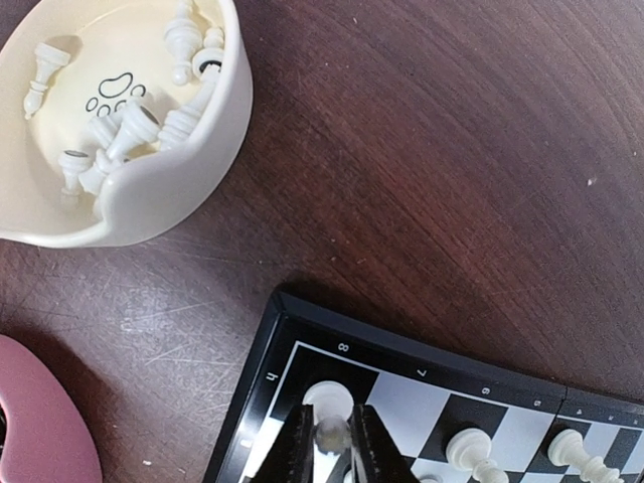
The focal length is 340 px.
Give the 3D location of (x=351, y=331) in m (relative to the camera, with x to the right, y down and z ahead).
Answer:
(0.009, 0.033, 0.117)

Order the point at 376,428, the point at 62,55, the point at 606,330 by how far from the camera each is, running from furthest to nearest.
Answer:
the point at 606,330, the point at 62,55, the point at 376,428

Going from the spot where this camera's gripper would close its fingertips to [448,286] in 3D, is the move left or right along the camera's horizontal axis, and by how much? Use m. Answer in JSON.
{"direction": "right", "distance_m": 0.049}

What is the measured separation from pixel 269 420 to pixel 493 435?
0.313ft

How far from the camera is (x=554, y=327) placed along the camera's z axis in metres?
0.138

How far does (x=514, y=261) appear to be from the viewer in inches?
5.43

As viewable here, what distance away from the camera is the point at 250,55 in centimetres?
13.4

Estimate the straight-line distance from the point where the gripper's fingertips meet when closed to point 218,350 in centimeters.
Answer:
6.1

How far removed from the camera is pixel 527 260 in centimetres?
13.8

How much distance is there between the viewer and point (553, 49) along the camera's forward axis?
0.470 ft

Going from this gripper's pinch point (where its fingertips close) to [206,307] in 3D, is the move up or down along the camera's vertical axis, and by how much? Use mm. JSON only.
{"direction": "up", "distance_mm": 27}

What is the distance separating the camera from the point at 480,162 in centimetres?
13.8

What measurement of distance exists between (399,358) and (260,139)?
0.101 meters

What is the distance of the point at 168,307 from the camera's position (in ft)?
0.426

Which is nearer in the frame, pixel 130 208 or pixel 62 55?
pixel 130 208

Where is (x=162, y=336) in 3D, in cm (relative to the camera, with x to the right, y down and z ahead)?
(-7.0, 4.1, 12.9)

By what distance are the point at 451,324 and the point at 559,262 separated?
6.6 cm

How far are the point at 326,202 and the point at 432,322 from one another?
0.066m

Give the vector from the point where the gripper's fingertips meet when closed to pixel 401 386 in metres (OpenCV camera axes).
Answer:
(0.026, 0.001, 0.025)

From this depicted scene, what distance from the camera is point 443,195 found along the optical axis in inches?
5.39

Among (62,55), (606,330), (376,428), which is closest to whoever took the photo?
(376,428)

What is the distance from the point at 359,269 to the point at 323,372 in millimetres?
43

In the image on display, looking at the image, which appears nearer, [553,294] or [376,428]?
[376,428]

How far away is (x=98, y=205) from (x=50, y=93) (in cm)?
7.3

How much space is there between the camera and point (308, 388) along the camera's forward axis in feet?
0.378

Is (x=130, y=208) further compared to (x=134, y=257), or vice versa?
(x=134, y=257)

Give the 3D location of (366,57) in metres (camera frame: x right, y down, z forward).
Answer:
(0.018, -0.081, 0.137)
